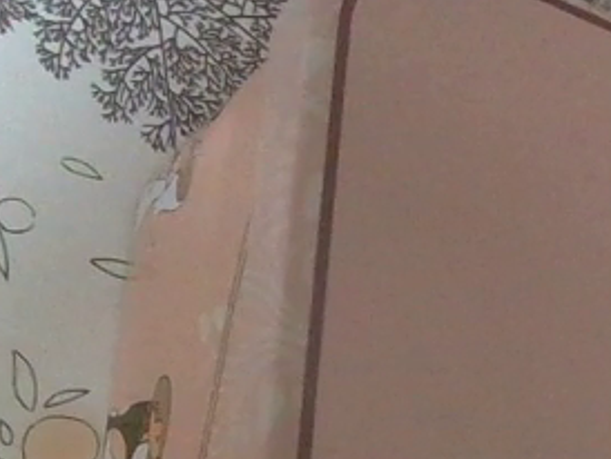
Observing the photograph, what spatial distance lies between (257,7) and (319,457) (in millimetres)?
130

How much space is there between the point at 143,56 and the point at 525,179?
0.10 meters

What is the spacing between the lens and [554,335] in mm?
101

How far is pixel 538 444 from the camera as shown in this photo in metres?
0.10

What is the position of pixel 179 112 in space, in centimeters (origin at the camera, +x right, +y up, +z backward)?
(-2.5, 2.3, -18.0)

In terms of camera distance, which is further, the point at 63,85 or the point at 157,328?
the point at 63,85

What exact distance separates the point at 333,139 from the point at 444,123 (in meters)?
0.01

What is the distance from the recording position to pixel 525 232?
0.336 ft

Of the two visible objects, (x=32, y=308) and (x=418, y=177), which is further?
(x=32, y=308)

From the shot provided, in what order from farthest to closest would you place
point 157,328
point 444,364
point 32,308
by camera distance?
point 32,308, point 157,328, point 444,364

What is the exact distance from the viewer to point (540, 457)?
9.6 centimetres

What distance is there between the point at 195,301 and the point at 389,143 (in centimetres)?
3.6

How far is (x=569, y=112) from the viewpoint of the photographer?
0.360 feet

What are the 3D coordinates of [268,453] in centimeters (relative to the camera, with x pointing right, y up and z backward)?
(-0.4, -2.2, -8.3)

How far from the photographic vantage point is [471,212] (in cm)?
10.0

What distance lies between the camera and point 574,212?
0.11 meters

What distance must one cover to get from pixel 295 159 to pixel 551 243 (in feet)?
0.11

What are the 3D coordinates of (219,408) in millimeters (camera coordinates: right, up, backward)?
(-9, -20, -95)

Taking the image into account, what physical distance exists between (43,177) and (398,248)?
92 mm

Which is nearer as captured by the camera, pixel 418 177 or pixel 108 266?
pixel 418 177

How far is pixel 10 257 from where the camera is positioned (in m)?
0.16

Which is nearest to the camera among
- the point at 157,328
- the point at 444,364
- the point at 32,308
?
the point at 444,364

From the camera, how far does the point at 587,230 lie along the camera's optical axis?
106 millimetres
